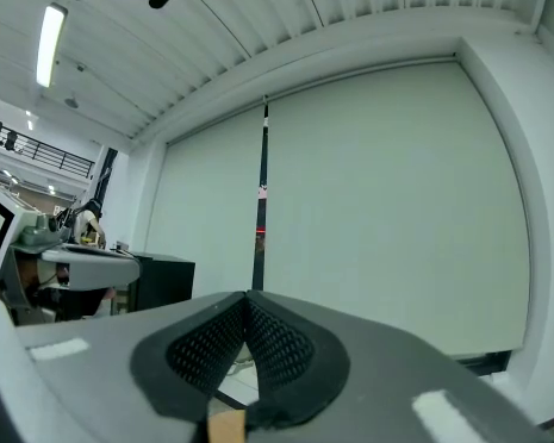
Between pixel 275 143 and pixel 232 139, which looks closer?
pixel 275 143

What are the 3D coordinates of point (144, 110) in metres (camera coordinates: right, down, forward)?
(-1.740, -1.485, 1.715)

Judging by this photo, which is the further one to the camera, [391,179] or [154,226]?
[154,226]

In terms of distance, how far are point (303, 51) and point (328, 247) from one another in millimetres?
1456

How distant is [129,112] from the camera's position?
1.686 metres

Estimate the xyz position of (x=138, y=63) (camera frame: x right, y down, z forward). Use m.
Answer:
(-1.340, -1.584, 1.053)

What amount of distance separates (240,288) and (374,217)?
1.072 m

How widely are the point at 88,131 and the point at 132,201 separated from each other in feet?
4.741

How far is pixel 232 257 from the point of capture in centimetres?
143.3

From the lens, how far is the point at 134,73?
1.142m

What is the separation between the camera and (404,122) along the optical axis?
3.248ft

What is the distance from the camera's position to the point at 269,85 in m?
1.301

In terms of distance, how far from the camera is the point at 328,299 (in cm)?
109.4

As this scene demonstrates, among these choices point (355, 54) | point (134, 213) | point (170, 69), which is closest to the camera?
point (355, 54)

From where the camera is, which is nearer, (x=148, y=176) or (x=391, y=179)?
(x=391, y=179)

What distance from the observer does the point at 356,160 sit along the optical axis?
44.48 inches

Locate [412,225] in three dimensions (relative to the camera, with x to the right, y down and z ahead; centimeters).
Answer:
(77.5, 3.9, 92.9)

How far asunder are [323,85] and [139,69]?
187.4 centimetres

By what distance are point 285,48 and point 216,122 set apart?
1100mm

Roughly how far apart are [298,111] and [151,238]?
7.485 feet

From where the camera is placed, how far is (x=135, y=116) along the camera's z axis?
5.840 ft

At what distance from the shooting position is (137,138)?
2158 millimetres

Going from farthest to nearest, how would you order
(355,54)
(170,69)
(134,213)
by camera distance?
(134,213) > (170,69) > (355,54)
